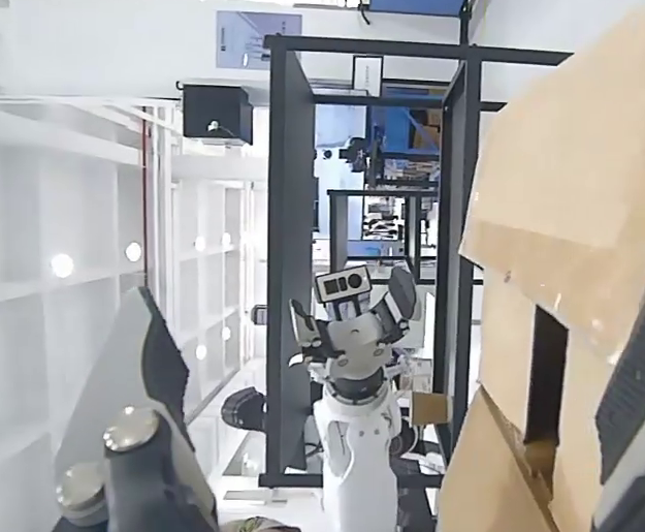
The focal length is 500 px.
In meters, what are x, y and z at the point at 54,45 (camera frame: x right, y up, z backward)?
(-1.822, 1.475, -3.641)

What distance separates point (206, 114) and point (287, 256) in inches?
116.86

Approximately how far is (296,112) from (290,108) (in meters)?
0.051

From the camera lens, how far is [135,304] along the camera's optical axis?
0.392ft

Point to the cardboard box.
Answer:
(637,176)

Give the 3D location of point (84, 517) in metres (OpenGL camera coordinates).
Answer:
(-0.035, -0.037, -0.083)

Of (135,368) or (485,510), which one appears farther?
(485,510)

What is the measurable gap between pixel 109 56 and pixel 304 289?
3236mm

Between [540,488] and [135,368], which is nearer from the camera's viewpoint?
[135,368]

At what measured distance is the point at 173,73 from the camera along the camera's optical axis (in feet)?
11.639

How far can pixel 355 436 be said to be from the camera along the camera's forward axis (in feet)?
1.888

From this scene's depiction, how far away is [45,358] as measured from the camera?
4.766 m

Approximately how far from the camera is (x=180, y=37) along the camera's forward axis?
3.496 m

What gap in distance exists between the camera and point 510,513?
0.940 feet

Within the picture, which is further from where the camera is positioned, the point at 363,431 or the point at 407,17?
the point at 407,17

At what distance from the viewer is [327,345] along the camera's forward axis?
50.9 cm

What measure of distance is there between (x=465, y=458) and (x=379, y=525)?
0.788 feet

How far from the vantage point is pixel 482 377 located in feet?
1.352
